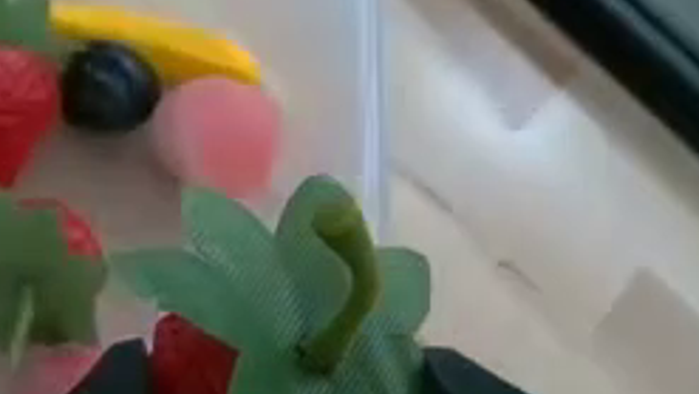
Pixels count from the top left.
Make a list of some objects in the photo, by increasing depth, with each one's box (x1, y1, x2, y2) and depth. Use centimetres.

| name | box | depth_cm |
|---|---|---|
| pink round fruit | [150, 77, 283, 198] | 22.1 |
| black round fruit | [59, 40, 161, 133] | 22.5 |
| yellow toy banana | [51, 0, 260, 85] | 23.8 |

